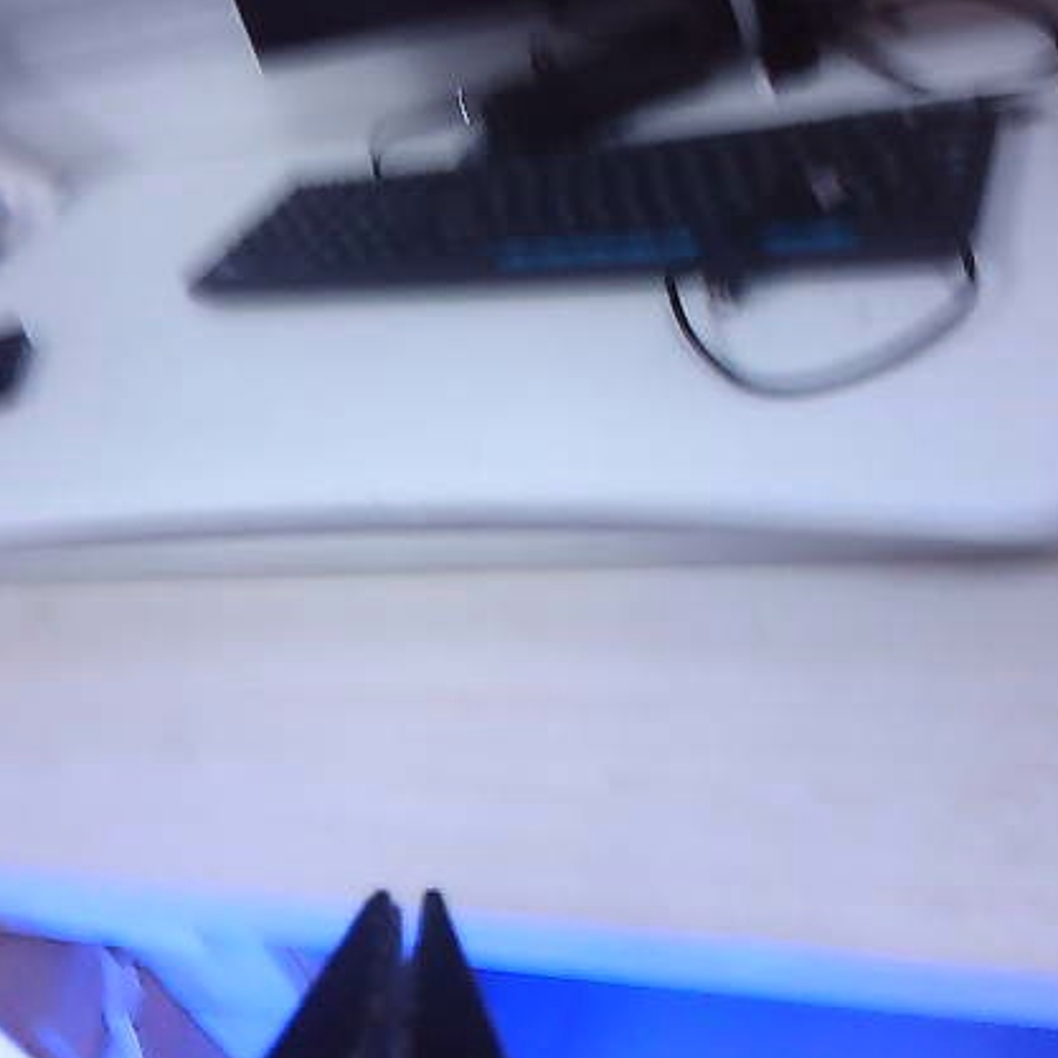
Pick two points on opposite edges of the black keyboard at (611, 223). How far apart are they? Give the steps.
Actual size ≈ 42.9 cm
Edge pixels: (202, 277), (985, 175)
Apparent size = √((985 - 202)² + (277 - 175)²) = 790 px
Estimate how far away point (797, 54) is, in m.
0.726
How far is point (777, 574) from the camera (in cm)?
46.7
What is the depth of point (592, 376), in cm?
51.3
